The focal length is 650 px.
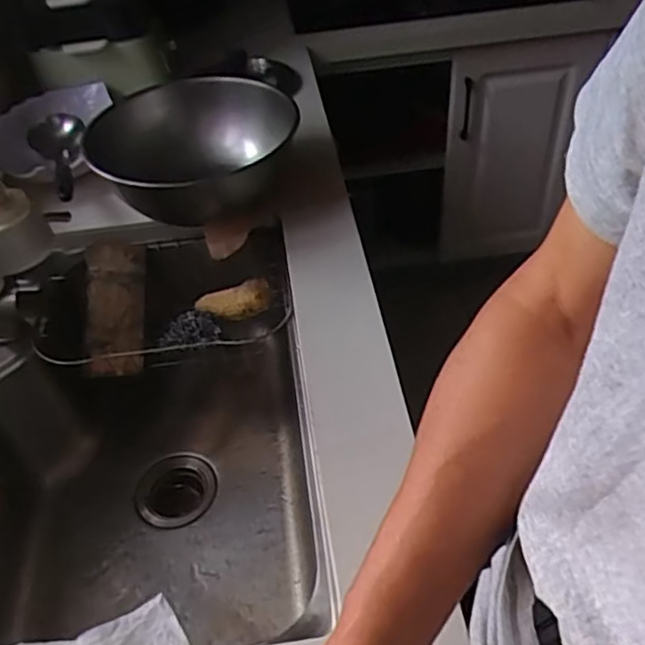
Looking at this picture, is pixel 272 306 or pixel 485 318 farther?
pixel 272 306

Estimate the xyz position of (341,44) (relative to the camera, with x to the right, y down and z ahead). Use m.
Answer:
(0.043, -0.624, 1.460)

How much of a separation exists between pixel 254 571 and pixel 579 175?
627 millimetres

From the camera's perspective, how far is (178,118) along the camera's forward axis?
3.309ft

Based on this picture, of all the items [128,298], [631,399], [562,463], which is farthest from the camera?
[128,298]

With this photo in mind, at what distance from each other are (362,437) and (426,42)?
3.629ft

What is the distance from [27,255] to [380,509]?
39.9 cm

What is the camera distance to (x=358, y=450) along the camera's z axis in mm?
678

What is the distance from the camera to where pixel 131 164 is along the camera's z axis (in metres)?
1.047

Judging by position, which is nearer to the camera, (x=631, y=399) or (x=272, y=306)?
(x=631, y=399)

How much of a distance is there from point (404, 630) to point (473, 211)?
1566mm

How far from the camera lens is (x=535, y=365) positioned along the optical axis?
35.1 cm

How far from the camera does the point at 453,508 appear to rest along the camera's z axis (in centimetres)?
34.9

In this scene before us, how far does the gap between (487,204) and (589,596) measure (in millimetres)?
1620

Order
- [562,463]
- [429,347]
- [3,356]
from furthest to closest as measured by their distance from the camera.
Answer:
[429,347] > [3,356] > [562,463]

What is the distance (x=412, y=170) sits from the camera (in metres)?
1.672

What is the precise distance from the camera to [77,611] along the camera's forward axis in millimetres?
734

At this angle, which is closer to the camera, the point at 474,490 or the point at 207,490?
the point at 474,490

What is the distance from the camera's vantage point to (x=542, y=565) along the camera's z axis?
317 mm

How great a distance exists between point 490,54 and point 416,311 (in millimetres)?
655

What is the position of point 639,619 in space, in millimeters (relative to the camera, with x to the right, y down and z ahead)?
(132, 124, 272)

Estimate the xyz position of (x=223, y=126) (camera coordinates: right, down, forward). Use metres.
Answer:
(-0.150, -0.296, 0.981)

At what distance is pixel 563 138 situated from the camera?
1839 mm
